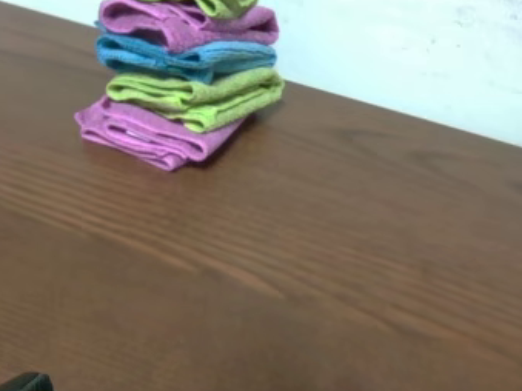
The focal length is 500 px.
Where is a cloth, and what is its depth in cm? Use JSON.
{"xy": [205, 106], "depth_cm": 42.5}
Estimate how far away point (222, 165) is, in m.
0.440
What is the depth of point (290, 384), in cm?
28.1
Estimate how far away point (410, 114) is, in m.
0.615
